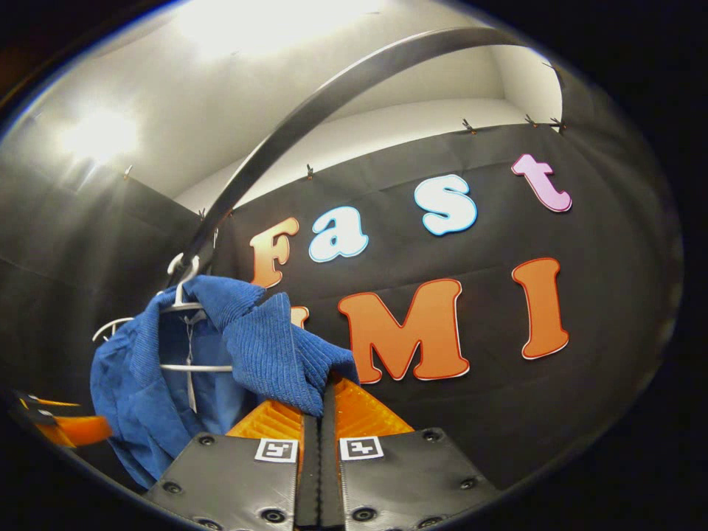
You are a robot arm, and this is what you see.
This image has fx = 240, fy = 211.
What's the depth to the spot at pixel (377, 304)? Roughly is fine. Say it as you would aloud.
Seventy-four centimetres.
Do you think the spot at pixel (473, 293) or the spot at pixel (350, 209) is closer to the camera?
The spot at pixel (473, 293).
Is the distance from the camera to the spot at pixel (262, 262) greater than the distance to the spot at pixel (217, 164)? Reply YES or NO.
NO.
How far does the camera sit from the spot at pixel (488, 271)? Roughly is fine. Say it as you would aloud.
Sixty-three centimetres.
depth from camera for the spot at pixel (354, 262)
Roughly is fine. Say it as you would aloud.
Eighty-four centimetres.
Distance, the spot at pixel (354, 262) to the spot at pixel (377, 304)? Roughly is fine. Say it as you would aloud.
Twenty centimetres.
